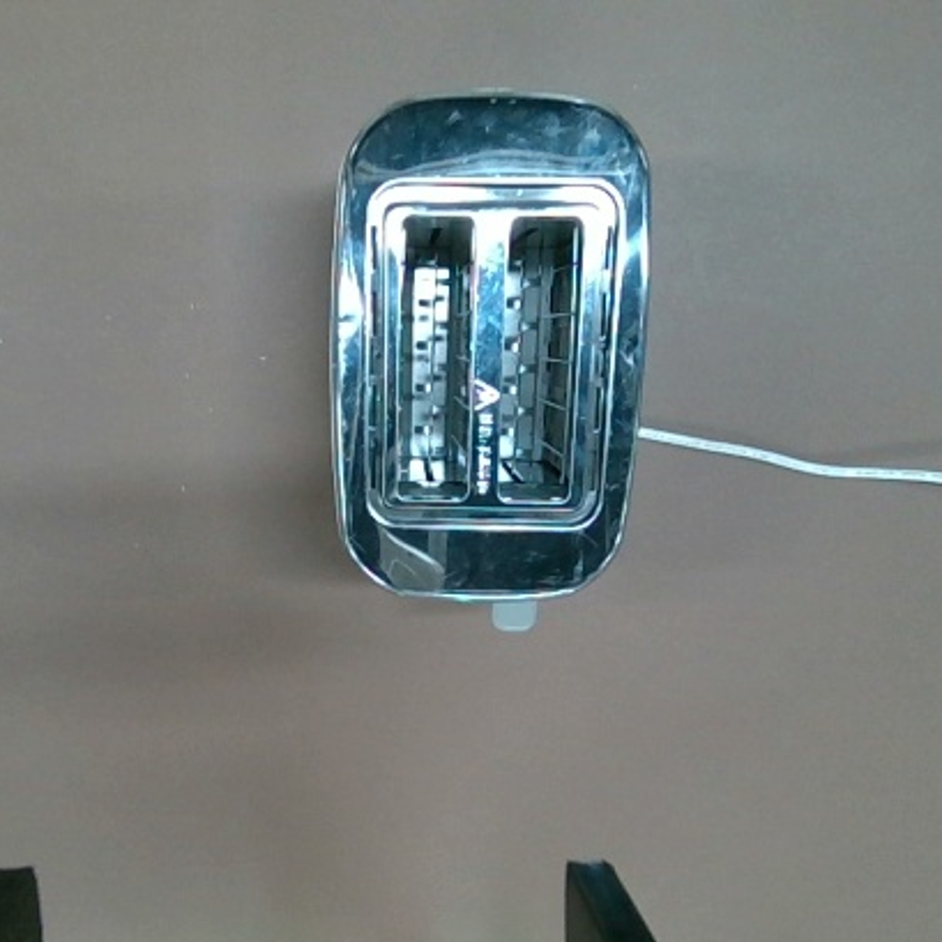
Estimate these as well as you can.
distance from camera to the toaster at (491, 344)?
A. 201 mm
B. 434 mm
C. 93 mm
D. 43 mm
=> B. 434 mm
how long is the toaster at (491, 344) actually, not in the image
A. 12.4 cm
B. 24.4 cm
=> B. 24.4 cm
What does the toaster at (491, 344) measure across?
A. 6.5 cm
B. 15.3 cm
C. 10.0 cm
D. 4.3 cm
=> B. 15.3 cm
